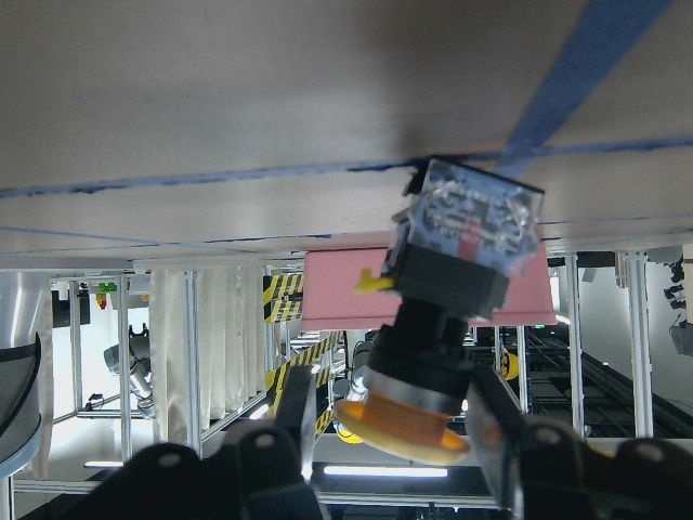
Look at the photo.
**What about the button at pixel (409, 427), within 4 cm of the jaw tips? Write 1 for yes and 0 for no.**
1

